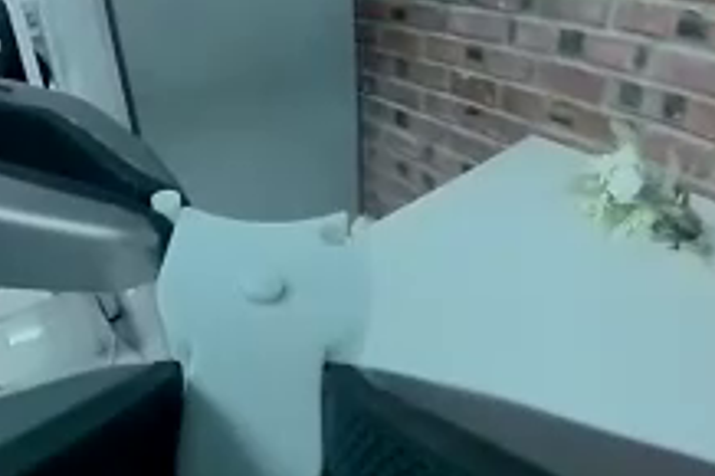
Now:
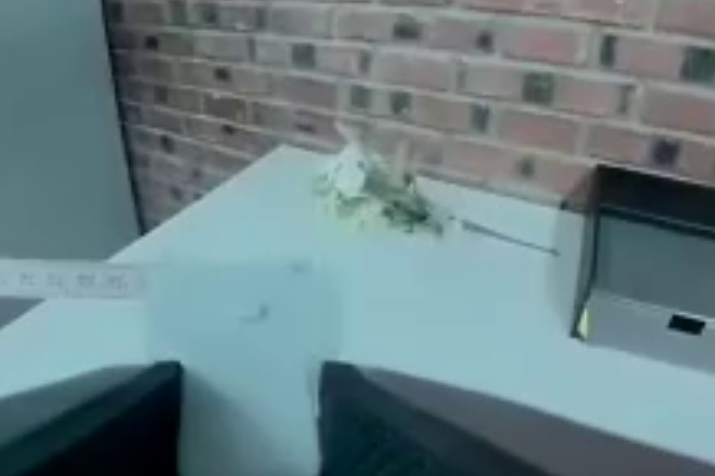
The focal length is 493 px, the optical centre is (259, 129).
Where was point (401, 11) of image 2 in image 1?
[689, 7]
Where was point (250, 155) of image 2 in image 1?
[495, 142]
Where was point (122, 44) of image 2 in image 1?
[368, 14]
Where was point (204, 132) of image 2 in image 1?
[446, 112]
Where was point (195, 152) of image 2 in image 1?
[432, 131]
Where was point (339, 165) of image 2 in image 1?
[614, 167]
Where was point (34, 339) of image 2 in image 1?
hidden
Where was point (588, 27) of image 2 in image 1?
out of view
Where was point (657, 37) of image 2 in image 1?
out of view
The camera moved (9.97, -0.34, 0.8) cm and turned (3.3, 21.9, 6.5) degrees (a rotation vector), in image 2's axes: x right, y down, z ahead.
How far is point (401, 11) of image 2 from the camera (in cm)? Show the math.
Same point in image 1: (689, 7)
Lens distortion: too large to triangulate
Estimated depth ≈ 67.7 cm
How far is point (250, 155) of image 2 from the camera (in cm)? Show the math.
Same point in image 1: (495, 142)
Lens distortion: too large to triangulate
Estimated depth ≈ 95.0 cm
